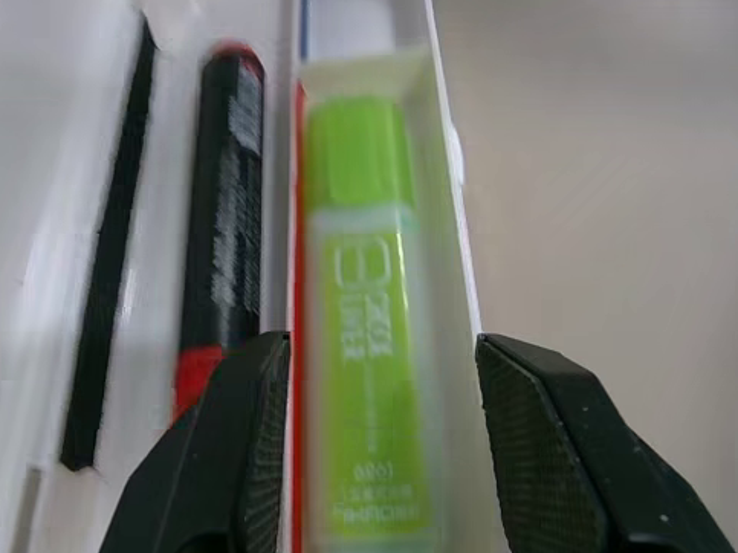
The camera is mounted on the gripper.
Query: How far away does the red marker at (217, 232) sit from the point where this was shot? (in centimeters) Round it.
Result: 13 cm.
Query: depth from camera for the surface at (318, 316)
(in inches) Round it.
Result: 5 in.
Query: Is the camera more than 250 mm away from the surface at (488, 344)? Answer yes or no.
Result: No.
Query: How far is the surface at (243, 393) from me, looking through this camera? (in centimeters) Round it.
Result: 9 cm.
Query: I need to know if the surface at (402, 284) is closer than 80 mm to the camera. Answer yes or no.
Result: No.
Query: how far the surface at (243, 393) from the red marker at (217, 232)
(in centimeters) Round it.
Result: 5 cm.
